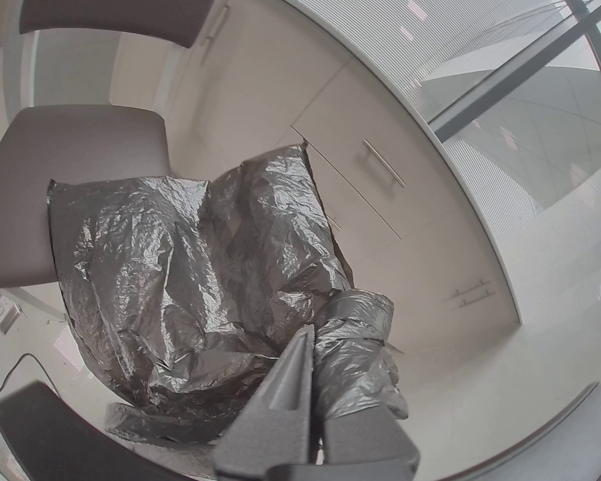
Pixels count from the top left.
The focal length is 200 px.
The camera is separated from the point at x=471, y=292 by 58.8 centimetres.
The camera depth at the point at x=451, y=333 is 78.2 centimetres.
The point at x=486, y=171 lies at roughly 64.0 centimetres from the camera.
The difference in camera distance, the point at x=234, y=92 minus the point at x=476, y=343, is -27.6 centimetres.
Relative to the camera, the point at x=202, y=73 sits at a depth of 42.6 centimetres.
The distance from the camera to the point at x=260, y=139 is 51.2 centimetres.
